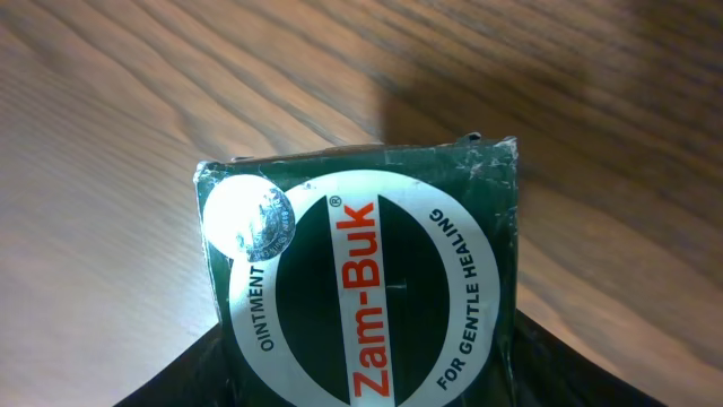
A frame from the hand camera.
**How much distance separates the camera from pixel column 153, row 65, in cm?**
15.8

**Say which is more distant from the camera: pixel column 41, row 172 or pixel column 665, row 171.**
pixel column 41, row 172

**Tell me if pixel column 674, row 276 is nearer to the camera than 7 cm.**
No.

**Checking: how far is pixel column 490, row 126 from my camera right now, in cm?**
13.4

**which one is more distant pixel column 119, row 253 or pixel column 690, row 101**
pixel column 119, row 253

